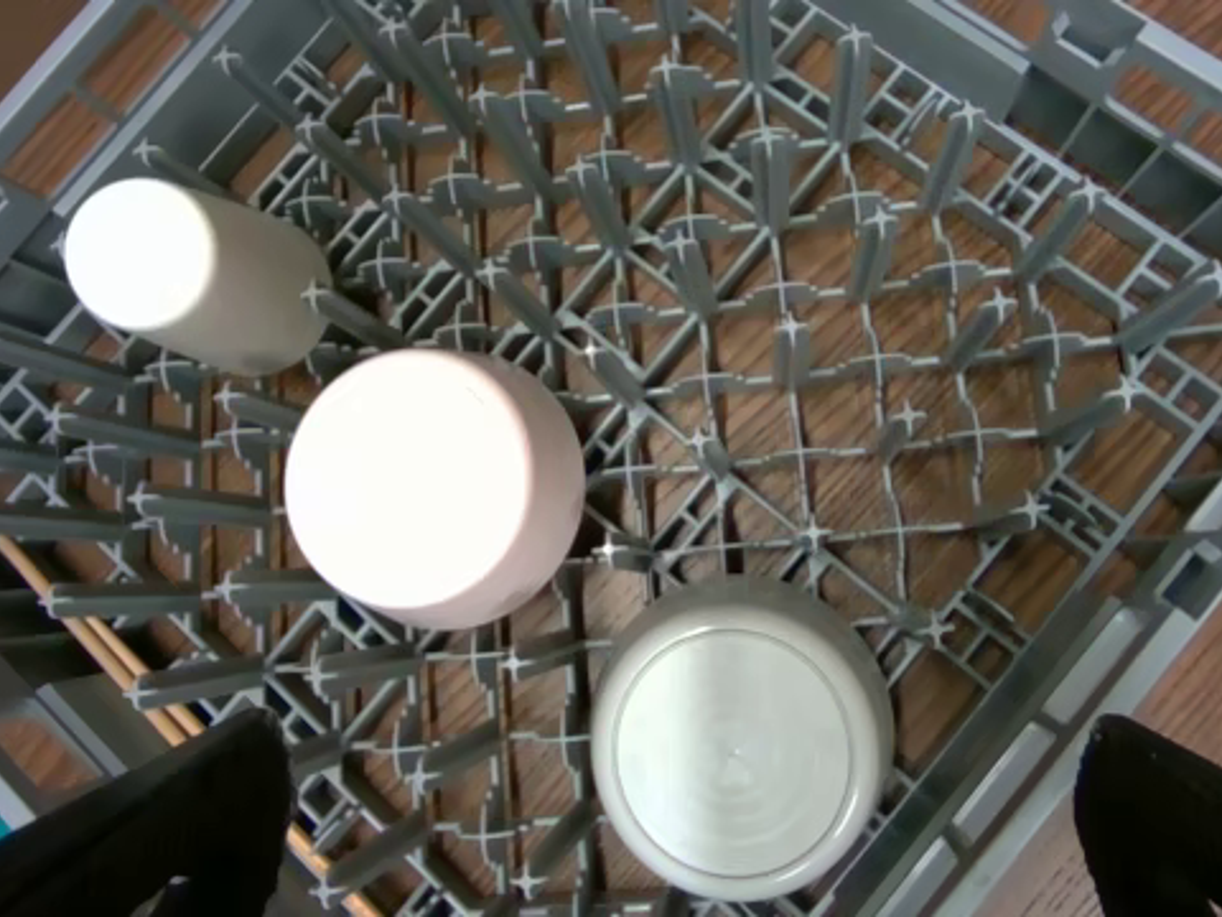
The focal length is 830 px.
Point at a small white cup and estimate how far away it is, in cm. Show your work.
Pixel: (192, 268)
Endpoints: (167, 348), (226, 202)
Span in the image = sqrt((226 - 167)**2 + (348 - 202)**2) = 157 px
Actual span ~ 6.1 cm
Distance = focal length * actual span / span in the image = 830 * 6.1 / 157 = 32.2 cm
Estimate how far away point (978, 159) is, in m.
0.384
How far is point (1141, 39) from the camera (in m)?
0.290
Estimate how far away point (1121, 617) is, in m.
0.291
